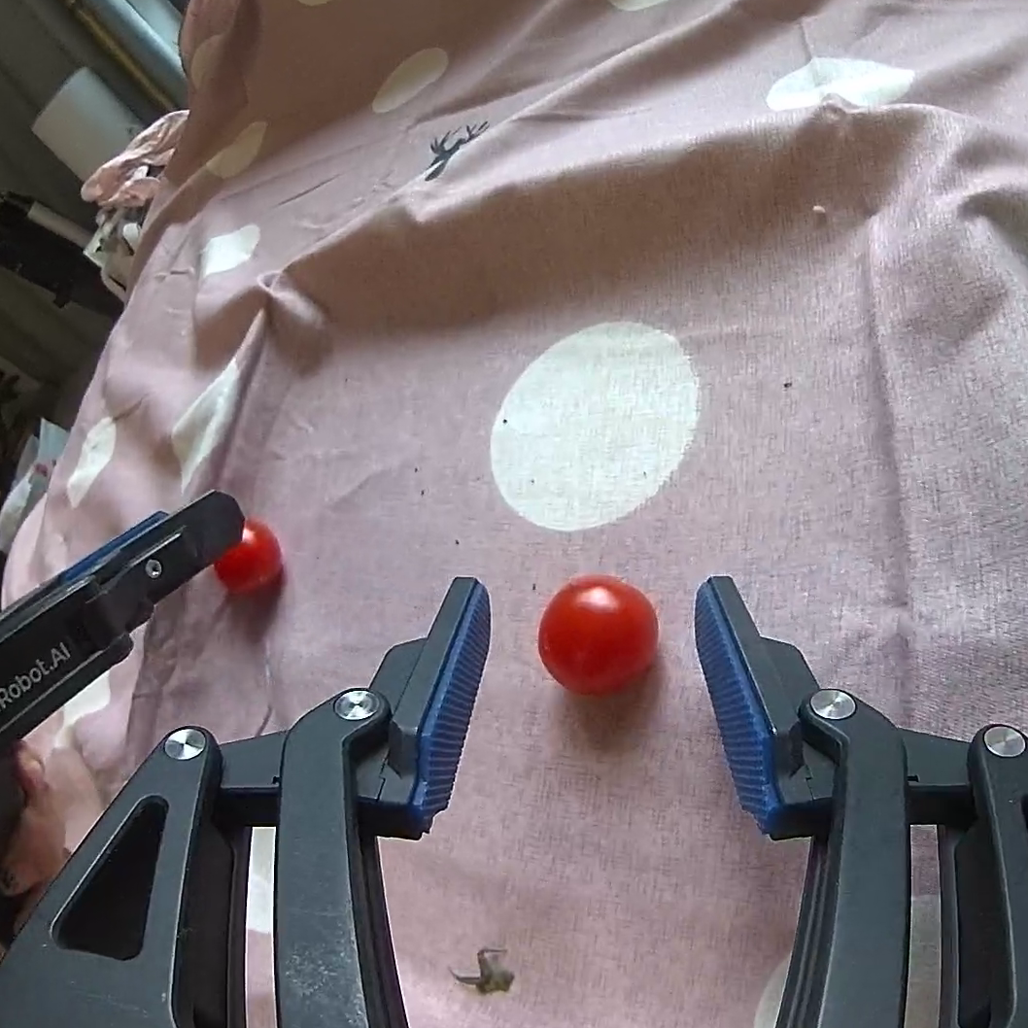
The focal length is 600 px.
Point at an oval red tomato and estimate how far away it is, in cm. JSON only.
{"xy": [597, 624], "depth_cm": 12.7}
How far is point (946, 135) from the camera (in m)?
0.14
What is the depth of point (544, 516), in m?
0.17
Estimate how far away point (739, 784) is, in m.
0.08
